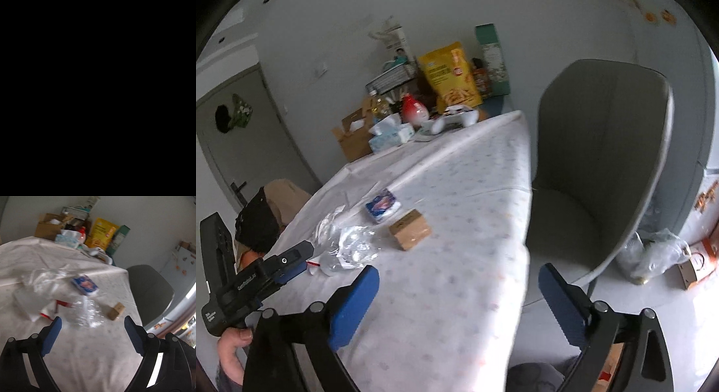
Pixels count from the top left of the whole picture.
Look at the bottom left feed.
The small cardboard box at (115, 311) has a width of 28 millimeters.
As the crow flies, the yellow bag at (101, 235) to the small cardboard box at (115, 311) is 678 millimeters.
